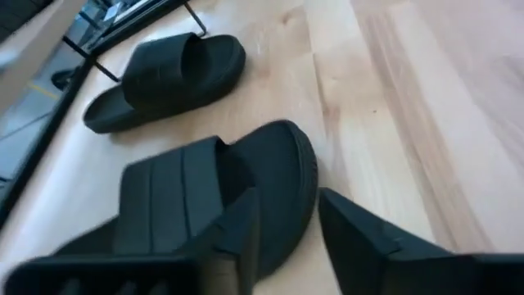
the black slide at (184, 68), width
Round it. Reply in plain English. The breadth of the black slide at (184, 68) is about 4 in.
